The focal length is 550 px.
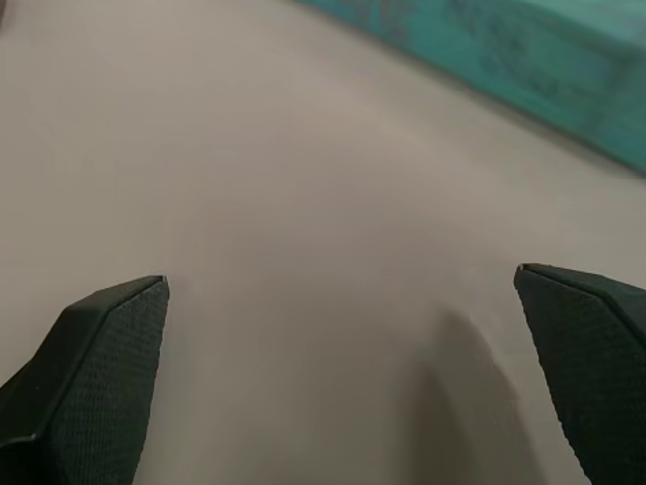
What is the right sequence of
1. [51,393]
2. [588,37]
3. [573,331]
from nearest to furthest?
[51,393] < [573,331] < [588,37]

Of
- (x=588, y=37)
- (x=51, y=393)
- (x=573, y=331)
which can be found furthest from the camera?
(x=588, y=37)

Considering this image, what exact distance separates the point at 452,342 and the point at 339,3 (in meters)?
0.14

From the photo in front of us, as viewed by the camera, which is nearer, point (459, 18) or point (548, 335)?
point (548, 335)

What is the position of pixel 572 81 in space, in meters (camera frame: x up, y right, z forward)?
(0.046, 0.071, 0.159)

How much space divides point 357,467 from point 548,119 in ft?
0.41

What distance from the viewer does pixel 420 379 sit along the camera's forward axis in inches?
4.08

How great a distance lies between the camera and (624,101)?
0.15m

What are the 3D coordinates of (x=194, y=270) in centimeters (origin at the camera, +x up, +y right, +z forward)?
(-0.6, -2.6, 11.0)

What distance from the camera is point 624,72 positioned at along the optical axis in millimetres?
148

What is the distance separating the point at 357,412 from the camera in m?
0.10

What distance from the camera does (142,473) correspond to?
0.267 ft

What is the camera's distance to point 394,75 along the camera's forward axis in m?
0.18

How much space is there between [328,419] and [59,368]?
48 mm

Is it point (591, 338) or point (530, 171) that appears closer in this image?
point (591, 338)

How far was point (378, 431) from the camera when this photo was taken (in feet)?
0.31

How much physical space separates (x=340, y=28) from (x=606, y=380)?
157 millimetres

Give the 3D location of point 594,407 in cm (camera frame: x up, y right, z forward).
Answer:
(-2.3, 3.8, 7.8)

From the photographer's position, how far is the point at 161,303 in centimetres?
10.0

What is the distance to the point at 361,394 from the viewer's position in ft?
0.33

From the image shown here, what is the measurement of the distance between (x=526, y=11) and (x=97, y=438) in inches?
6.10

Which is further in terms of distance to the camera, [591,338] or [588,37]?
[588,37]

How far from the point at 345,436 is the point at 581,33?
4.94 inches
